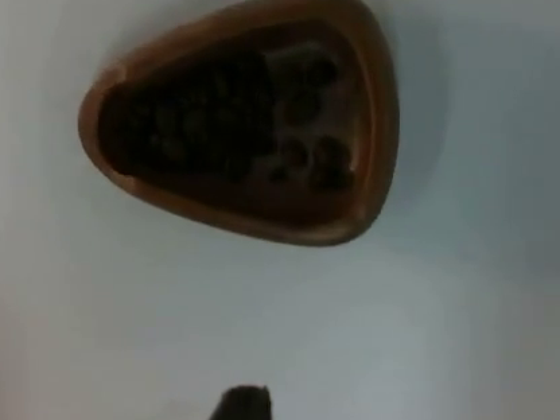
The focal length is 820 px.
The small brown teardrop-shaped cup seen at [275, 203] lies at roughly 25 cm from the camera.
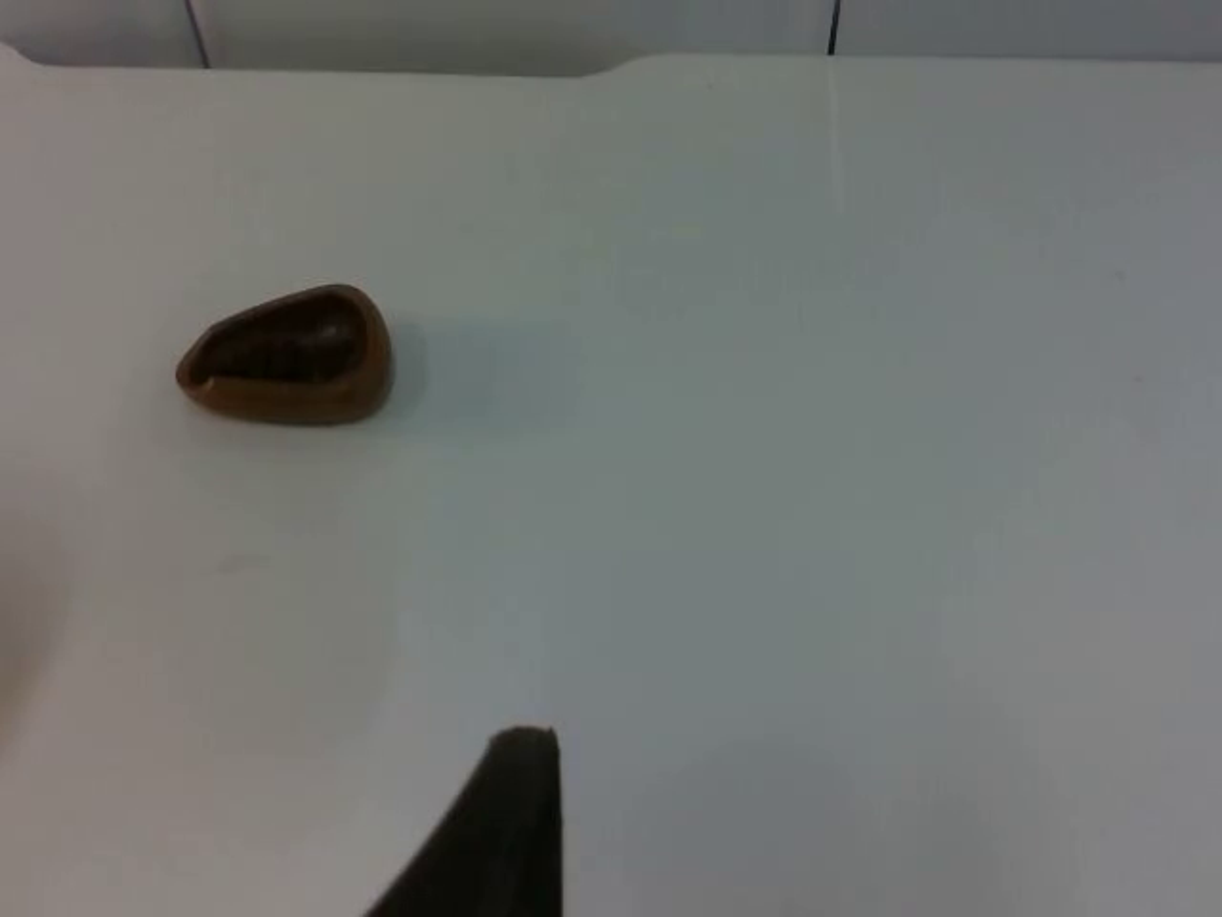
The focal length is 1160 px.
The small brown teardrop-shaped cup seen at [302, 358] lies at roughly 53 cm from the camera.
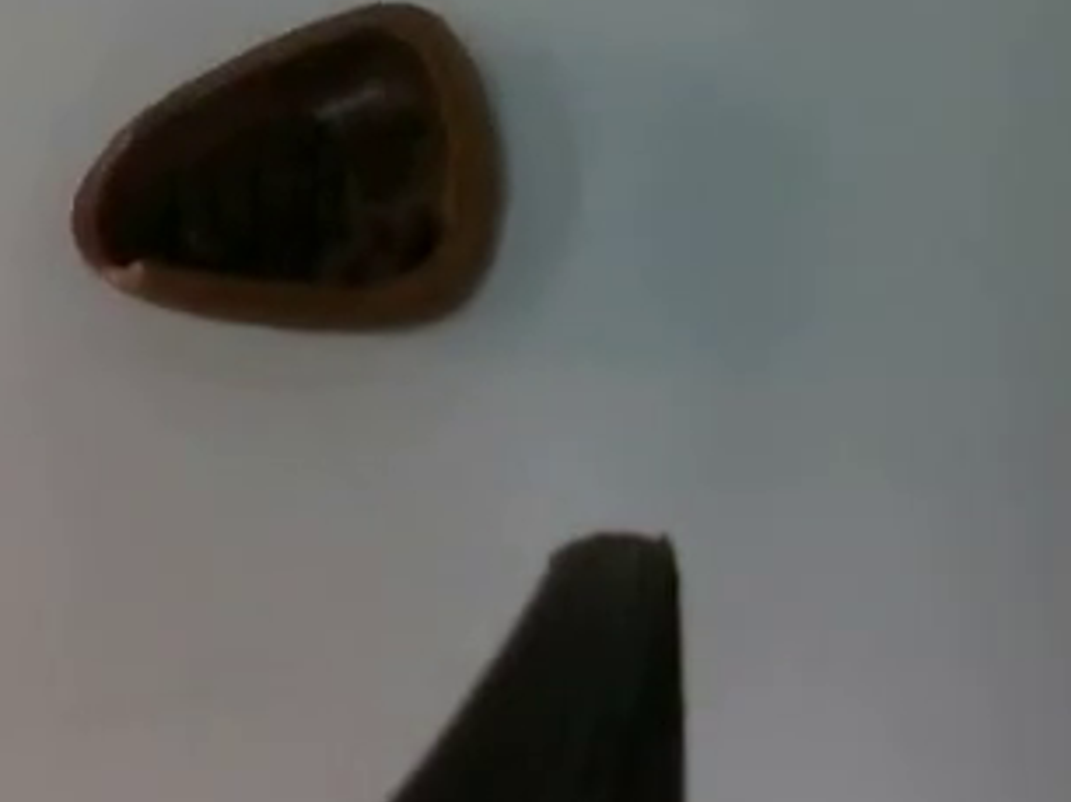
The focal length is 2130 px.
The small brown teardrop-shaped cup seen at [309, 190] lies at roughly 48 cm from the camera.
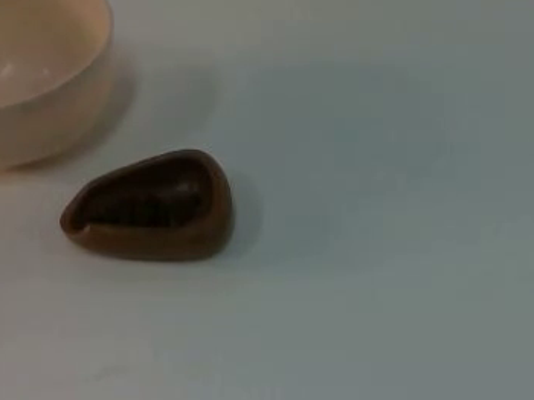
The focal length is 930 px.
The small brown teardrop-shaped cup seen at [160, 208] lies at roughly 53 cm from the camera.
